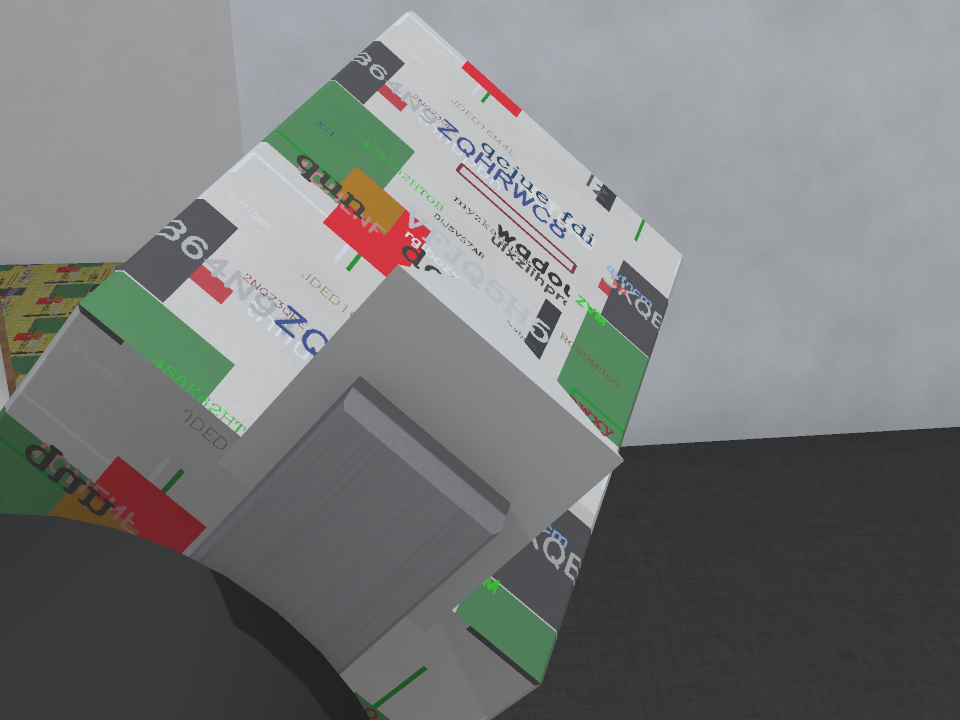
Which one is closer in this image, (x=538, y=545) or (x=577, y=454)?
(x=577, y=454)

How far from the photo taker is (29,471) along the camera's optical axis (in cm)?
17.5

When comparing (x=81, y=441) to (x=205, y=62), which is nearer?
(x=81, y=441)

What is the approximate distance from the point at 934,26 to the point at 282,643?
0.671 m

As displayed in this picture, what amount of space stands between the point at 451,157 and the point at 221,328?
3.06 inches

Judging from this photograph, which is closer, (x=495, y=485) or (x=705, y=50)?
(x=495, y=485)

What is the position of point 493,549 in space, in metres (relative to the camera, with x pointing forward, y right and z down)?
(0.130, 0.001, 0.019)

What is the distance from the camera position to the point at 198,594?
12.6 centimetres

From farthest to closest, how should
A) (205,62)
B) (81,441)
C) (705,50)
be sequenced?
(205,62), (705,50), (81,441)

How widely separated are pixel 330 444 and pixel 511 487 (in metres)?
0.018

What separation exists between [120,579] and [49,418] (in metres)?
0.051

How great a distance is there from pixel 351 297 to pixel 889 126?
1.976 ft

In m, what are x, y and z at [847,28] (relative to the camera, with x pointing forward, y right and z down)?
(0.706, 0.197, -0.178)

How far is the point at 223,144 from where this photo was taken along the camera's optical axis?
3.113 m

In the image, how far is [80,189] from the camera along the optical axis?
315.4 cm

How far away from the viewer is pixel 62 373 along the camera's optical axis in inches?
6.47

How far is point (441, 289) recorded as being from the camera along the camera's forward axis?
133mm

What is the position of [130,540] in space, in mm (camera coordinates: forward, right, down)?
(129, -34, 18)

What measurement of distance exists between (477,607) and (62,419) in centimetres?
5.8

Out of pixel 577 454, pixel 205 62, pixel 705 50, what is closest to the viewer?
pixel 577 454

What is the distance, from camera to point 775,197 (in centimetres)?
74.0

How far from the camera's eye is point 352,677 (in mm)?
178

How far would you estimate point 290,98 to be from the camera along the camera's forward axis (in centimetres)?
69.4
